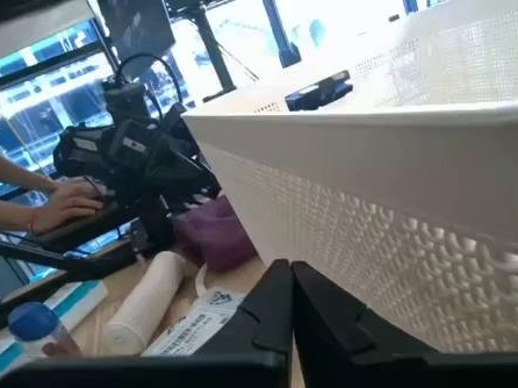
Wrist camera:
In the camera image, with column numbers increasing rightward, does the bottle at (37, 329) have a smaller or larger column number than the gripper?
smaller

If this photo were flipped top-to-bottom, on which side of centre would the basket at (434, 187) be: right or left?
right

